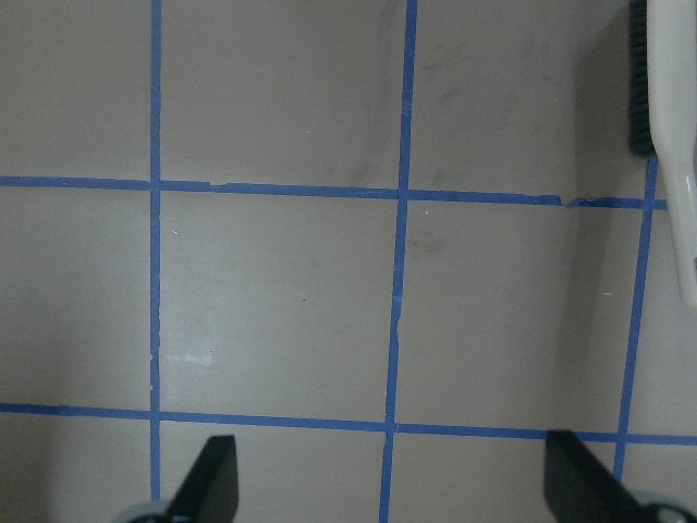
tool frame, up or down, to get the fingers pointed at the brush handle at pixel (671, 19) up
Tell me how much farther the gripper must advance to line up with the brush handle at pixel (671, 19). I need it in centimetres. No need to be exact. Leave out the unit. 28
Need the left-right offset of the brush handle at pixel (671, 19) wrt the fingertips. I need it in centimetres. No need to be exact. right by 25
